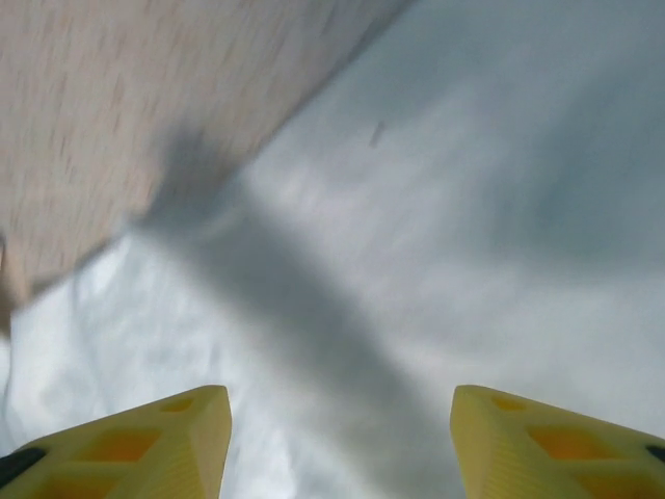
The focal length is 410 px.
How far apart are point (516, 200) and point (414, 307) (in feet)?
0.150

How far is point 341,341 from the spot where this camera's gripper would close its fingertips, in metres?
0.057

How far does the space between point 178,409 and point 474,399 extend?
0.058m

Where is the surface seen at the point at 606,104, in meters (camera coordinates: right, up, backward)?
(0.065, 0.036, -0.096)

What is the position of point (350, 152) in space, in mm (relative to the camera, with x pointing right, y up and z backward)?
(5, 32, -128)

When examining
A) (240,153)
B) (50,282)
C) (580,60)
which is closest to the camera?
(580,60)

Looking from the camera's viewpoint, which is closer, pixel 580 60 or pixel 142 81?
pixel 580 60

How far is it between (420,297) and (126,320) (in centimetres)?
15.4

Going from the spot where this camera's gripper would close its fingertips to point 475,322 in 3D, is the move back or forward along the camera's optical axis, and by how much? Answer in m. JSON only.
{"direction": "forward", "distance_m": 0.032}

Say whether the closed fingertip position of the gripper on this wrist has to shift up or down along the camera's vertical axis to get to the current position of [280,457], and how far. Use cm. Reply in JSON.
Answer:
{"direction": "down", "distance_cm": 5.8}

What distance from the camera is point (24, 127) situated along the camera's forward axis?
199 mm

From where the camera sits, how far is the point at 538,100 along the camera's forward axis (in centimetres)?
10.2

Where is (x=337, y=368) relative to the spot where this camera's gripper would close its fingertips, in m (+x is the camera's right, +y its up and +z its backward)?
(0.000, -0.009, -0.061)

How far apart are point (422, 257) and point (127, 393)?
0.189 metres

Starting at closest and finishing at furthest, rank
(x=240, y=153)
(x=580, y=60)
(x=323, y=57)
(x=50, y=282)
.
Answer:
1. (x=580, y=60)
2. (x=323, y=57)
3. (x=240, y=153)
4. (x=50, y=282)

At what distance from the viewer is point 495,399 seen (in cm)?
8.0

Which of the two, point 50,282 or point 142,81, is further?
point 50,282

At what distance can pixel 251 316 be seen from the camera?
16.6 cm

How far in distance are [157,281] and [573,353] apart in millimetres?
166

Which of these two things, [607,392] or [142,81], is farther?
[142,81]

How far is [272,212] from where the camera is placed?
0.147m

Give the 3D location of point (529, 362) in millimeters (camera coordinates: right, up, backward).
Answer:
(58, -33, -121)

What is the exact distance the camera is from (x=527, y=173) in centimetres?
10.7

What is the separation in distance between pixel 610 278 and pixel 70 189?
22.4 centimetres

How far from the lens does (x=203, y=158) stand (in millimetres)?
155

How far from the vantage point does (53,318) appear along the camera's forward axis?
238 mm

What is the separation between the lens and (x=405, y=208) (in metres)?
0.125
